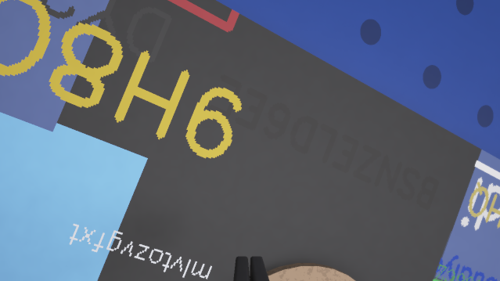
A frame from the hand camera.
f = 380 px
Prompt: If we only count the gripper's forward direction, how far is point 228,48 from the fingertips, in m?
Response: Approx. 0.06 m.

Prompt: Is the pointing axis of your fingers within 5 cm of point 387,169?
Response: No.

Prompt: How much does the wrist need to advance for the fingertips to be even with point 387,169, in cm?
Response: Approx. 7 cm.

